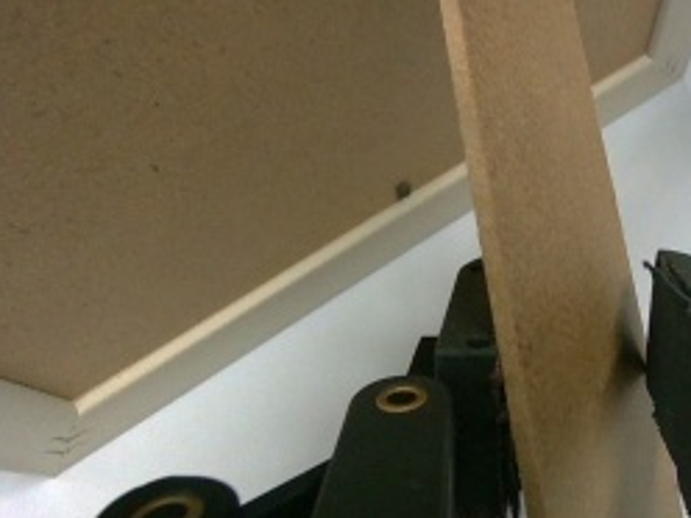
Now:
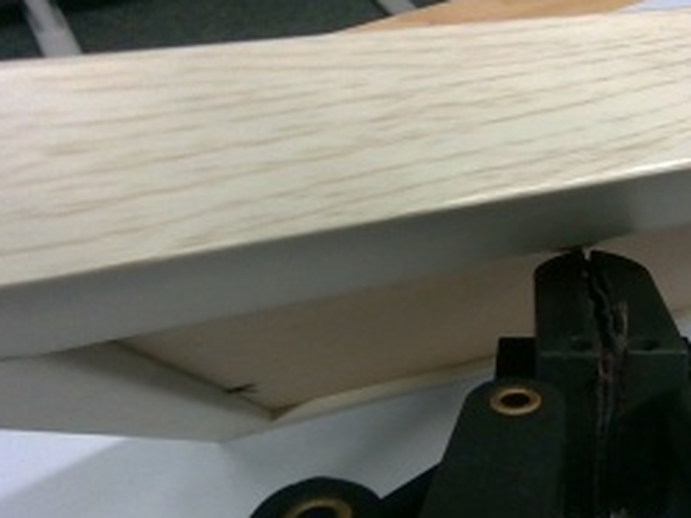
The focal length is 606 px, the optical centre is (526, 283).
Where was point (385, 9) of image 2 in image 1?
out of view
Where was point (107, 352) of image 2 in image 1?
out of view
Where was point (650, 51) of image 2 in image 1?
out of view
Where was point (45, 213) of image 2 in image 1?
out of view
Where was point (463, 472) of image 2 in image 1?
on the gripper
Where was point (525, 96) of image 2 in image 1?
out of view
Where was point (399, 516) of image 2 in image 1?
on the gripper
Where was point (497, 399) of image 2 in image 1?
on the gripper
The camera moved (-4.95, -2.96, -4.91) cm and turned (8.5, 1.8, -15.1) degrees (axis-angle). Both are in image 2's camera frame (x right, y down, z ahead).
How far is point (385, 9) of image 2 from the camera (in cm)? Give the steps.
Same point in image 1: out of view, so can't triangulate
Estimated depth ≈ 154.9 cm
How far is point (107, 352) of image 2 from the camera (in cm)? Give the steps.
Same point in image 1: out of view, so can't triangulate
Estimated depth ≈ 9.7 cm
